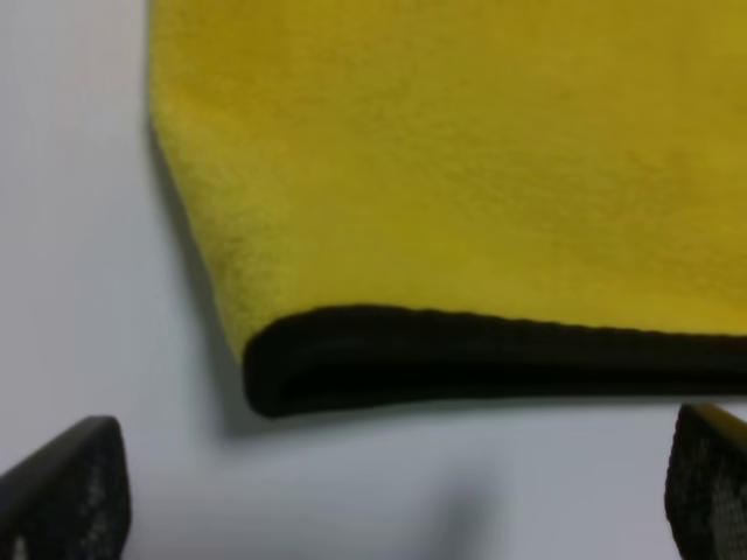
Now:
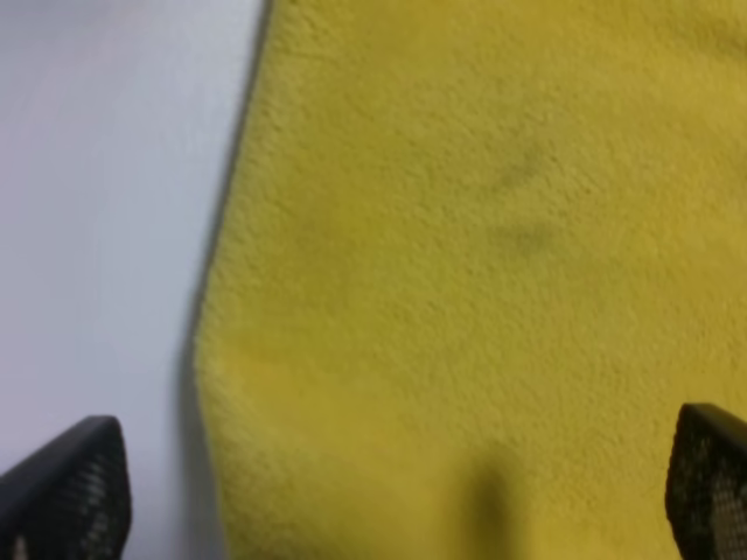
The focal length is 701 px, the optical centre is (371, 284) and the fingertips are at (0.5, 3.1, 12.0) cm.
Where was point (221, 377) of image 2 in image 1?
[171, 114]
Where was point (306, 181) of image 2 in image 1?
out of view
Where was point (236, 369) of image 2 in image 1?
[185, 109]
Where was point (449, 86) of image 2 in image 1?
out of view
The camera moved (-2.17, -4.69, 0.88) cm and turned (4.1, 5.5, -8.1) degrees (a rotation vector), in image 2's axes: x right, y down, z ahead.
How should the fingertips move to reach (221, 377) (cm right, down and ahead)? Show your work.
Match in image 1: (171, 114)
Lens distortion: small
Corrected for the turn = (171, 114) rotated by (-4.1, -5.5, 8.1) degrees = (123, 130)
Shift in y = 130 − 377 = -247 px
Pixels from centre = 130 − 284 = -154 px
Depth = (focal length × move down − pixels from centre × move ahead) ÷ shift = (701 × (-4.69) − (-154) × 0.88) ÷ (-247) = (-3287.69 − (-135.52)) ÷ (-247) = -3152.17 ÷ (-247) = 12.8 cm
Right of the camera = (x − centre x) × depth ÷ focal length = (221 − 371) × 12.8 ÷ 701 = -2.7 cm
Down from the camera = (y − centre y) × depth ÷ focal length = (377 − 284) × 12.8 ÷ 701 = 1.7 cm
Offset = (right, down, depth) − fingertips = (-2.7, 1.7, 12.8) − (0.5, 3.1, 12.0) = (-3.2, -1.4, 0.8) cm
Between the fingers? maybe
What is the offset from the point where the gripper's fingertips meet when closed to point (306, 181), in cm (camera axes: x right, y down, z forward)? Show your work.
Match in image 1: out of view, so can't triangulate
Depth ≈ 13.8 cm
Right of the camera = (x − centre x) × depth ÷ focal length = (306 − 371) × 13.8 ÷ 701 = -1.3 cm
Down from the camera = (y − centre y) × depth ÷ focal length = (181 − 284) × 13.8 ÷ 701 = -2.0 cm
Offset = (right, down, depth) − fingertips = (-1.3, -2.0, 13.8) − (0.5, 3.1, 12.0) = (-1.8, -5.1, 1.8) cm
Between the fingers? no
